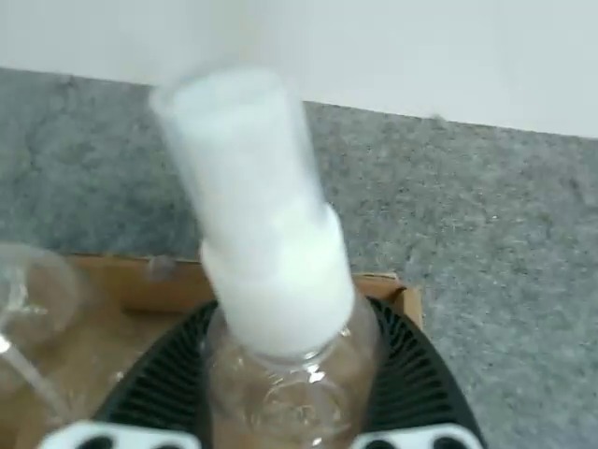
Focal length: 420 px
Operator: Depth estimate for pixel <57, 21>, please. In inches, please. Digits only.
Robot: 9.6
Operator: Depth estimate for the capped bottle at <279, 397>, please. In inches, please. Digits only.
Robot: 4.0
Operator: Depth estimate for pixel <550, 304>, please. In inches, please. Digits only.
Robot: 7.4
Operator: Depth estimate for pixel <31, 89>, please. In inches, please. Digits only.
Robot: 10.7
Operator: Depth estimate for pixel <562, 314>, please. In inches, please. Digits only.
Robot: 7.3
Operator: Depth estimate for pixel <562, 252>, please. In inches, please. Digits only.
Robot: 8.0
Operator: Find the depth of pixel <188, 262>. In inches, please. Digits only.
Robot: 6.2
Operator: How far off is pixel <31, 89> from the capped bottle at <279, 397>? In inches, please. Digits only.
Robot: 10.8
